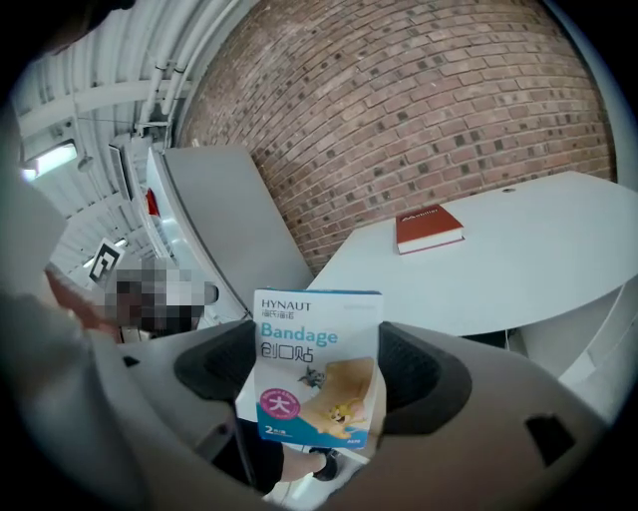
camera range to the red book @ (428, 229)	34.7 cm
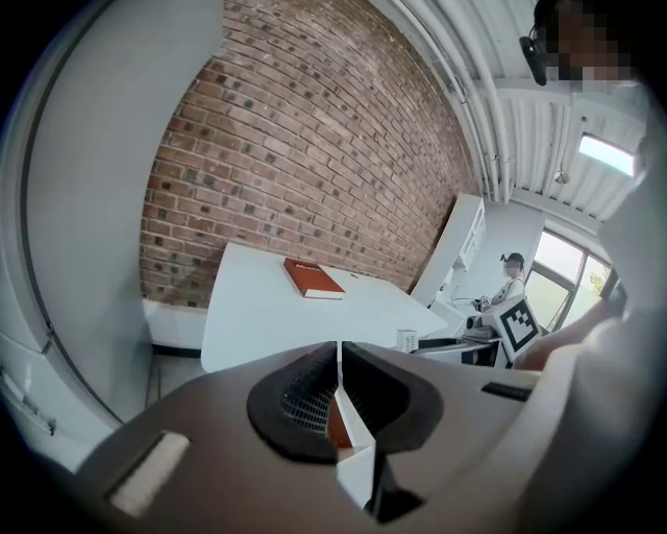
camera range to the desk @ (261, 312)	34.9 cm
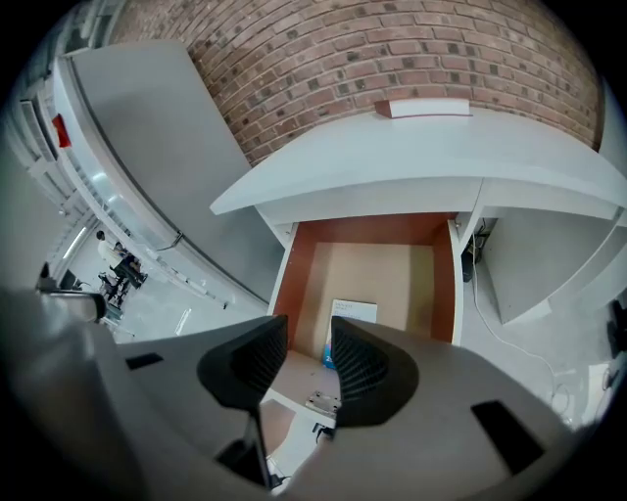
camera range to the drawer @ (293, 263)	31.0 cm
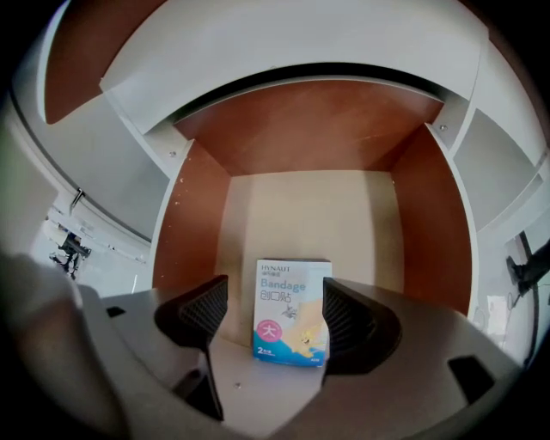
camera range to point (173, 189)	14.0 cm
